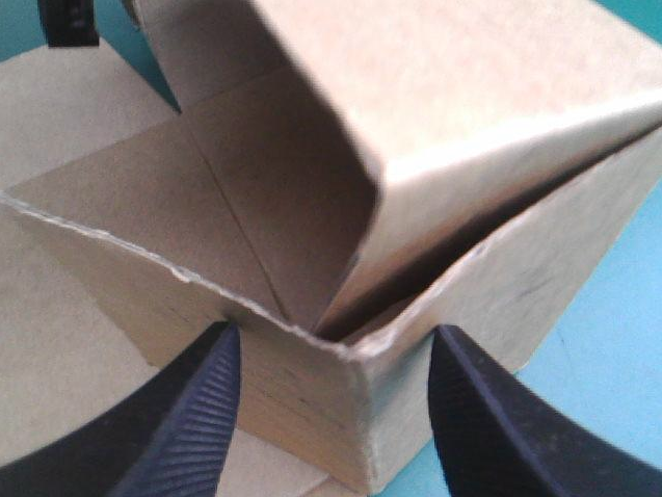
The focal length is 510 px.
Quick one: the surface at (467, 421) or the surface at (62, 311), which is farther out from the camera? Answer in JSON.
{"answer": "surface at (62, 311)"}

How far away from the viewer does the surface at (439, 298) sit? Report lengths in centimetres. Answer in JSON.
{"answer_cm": 11.0}

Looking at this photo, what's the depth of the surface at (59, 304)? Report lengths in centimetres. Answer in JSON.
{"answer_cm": 30.6}

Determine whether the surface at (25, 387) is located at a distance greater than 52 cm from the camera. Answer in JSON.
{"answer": false}

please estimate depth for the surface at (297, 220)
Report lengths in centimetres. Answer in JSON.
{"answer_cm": 30.8}

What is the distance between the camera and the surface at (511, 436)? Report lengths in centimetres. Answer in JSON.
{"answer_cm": 7.7}

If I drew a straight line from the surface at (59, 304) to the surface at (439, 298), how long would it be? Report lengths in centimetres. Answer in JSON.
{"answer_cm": 26.9}

